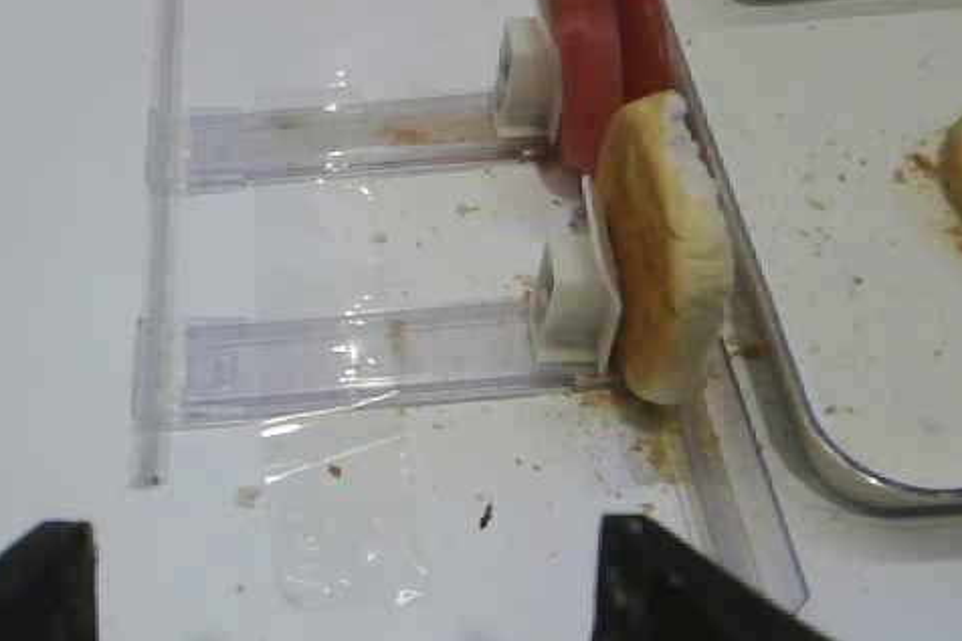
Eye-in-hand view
In this image, the tomato slices at pixel (x=609, y=39) sits on the gripper's right.
The approach depth from the fingertips to the tomato slices at pixel (x=609, y=39) is about 22 centimeters.
